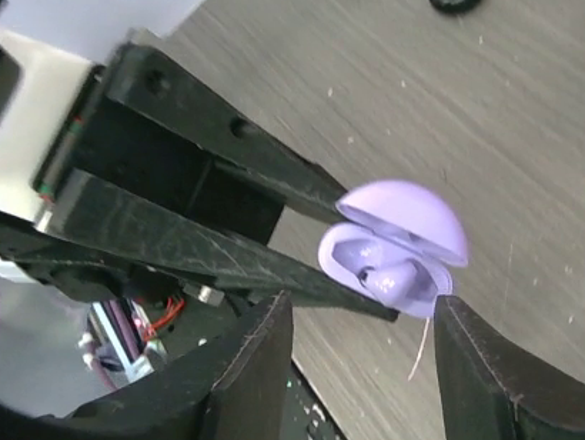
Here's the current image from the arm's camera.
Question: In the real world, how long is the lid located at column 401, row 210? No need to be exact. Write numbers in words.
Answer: four centimetres

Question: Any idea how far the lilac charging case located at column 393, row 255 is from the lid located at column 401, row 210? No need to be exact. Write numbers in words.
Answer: two centimetres

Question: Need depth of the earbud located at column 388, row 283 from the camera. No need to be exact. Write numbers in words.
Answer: nineteen centimetres

